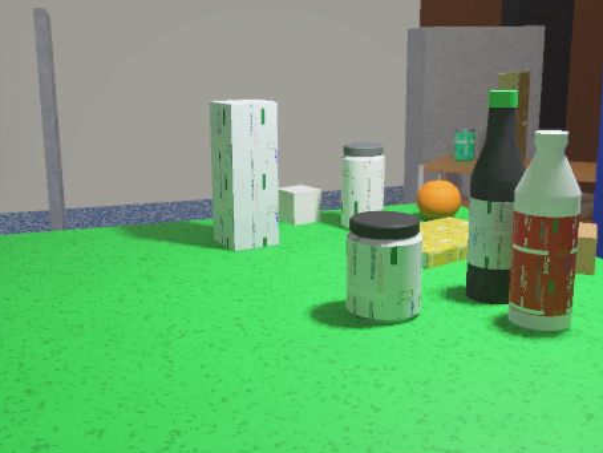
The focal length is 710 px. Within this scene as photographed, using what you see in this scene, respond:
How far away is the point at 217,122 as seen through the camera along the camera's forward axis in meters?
1.00

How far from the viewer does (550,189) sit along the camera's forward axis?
2.260 ft

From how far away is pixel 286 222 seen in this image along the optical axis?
117.7cm

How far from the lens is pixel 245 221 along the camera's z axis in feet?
3.29

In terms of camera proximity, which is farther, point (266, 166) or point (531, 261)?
point (266, 166)

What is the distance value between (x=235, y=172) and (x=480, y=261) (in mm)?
363

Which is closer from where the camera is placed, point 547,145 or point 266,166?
point 547,145

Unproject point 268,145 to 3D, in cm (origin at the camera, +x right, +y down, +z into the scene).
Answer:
(-4.7, -11.5, 99.8)

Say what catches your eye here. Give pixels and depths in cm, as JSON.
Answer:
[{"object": "cube", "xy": [299, 205], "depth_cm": 115.6}, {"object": "bottle", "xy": [545, 238], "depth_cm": 69.8}, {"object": "jar", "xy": [384, 266], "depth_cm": 71.7}]

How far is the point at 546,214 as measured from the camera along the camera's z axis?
0.69m

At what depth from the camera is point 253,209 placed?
39.57 inches

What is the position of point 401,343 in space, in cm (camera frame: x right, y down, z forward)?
(9.6, 11.2, 68.7)

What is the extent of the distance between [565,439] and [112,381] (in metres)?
0.36

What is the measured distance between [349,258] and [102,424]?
0.31 metres

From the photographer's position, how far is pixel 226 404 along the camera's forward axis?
56.6 cm

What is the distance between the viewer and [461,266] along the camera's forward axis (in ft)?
3.06

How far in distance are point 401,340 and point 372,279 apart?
6.9 centimetres
